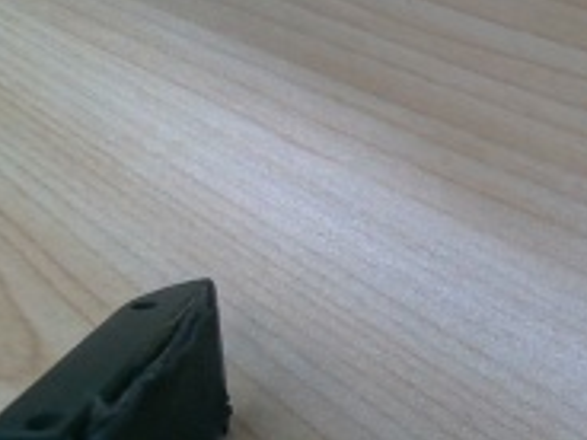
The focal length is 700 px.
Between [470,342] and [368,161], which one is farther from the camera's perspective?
[368,161]

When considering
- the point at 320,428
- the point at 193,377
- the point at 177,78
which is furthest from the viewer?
the point at 177,78

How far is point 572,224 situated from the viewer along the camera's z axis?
112 millimetres

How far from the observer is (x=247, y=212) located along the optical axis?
0.411 feet

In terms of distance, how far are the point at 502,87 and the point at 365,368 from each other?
0.202 feet

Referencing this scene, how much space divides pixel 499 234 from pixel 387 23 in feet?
0.179

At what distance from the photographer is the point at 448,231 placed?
116mm

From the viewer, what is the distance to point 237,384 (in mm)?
109

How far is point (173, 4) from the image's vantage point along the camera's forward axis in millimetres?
156

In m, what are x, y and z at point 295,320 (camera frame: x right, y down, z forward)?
(0.001, 0.016, 0.112)

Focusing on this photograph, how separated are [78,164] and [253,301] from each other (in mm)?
45

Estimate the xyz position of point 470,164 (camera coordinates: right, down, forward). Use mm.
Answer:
(32, -10, 122)

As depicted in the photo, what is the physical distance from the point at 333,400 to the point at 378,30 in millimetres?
78

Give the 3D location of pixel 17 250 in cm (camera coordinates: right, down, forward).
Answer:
(-4.5, 0.5, 12.9)

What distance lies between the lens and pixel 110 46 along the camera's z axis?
6.01 inches

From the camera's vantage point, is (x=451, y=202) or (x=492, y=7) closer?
(x=451, y=202)

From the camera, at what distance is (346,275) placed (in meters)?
0.115

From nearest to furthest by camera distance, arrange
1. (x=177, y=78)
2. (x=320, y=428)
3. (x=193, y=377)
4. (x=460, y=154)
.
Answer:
(x=193, y=377)
(x=320, y=428)
(x=460, y=154)
(x=177, y=78)

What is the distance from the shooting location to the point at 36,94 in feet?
0.487

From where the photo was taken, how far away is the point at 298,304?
114mm

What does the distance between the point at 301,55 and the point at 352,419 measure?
7.4cm

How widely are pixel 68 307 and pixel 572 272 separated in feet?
0.270

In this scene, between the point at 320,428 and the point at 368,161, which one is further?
the point at 368,161
